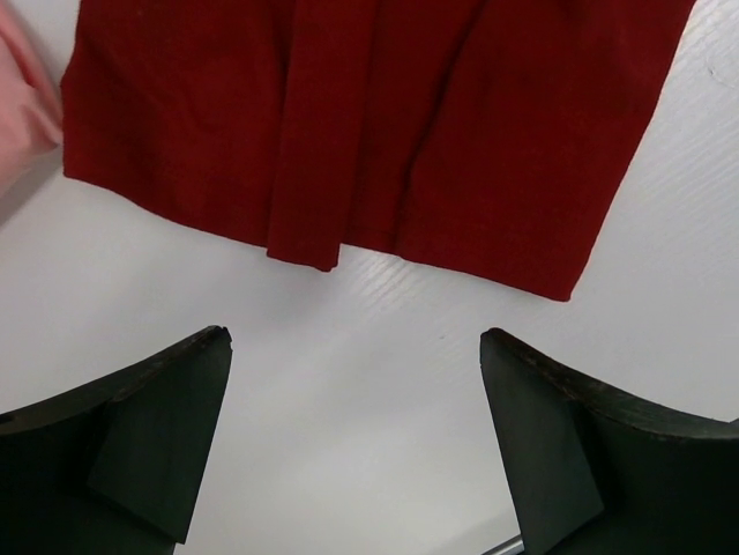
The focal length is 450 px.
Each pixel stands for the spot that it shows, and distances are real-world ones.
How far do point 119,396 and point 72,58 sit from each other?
0.523ft

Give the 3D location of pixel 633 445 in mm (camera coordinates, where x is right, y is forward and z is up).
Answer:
(37, 63, -23)

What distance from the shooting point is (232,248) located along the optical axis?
0.221 metres

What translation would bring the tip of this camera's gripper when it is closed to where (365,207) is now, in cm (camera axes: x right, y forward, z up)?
(0.2, 5.9, 5.1)

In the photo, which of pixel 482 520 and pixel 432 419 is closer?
pixel 432 419

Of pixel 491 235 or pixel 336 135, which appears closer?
pixel 336 135

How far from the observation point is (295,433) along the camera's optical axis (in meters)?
0.270

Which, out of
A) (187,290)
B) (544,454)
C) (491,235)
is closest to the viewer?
(544,454)

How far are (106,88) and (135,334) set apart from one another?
124 millimetres

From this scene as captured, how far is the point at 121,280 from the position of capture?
22.8 centimetres

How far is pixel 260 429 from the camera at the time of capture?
0.885 ft

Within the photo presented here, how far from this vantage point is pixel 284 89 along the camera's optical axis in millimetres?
184

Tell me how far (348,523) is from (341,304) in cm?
16.7

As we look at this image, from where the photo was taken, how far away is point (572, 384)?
0.093 meters

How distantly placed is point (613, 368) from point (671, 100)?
13.9 centimetres

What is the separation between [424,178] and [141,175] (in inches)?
4.73

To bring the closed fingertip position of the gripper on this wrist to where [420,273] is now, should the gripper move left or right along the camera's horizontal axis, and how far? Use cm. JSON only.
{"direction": "right", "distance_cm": 3.0}

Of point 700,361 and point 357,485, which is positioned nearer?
point 700,361

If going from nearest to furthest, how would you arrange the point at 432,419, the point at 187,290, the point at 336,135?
the point at 336,135 → the point at 187,290 → the point at 432,419

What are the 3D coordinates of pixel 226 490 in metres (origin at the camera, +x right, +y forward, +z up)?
(-0.095, 0.292, -0.134)

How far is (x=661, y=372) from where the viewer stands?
251 millimetres

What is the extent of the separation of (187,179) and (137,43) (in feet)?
0.183

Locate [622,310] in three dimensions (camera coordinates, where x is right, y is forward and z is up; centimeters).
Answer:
(13.1, 23.5, -1.4)

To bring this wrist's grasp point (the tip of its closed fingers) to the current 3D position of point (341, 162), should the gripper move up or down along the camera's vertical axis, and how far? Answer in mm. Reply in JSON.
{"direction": "up", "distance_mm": 67}

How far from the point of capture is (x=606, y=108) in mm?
185

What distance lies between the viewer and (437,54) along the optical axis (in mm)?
182

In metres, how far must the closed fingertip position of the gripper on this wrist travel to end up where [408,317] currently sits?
0.091
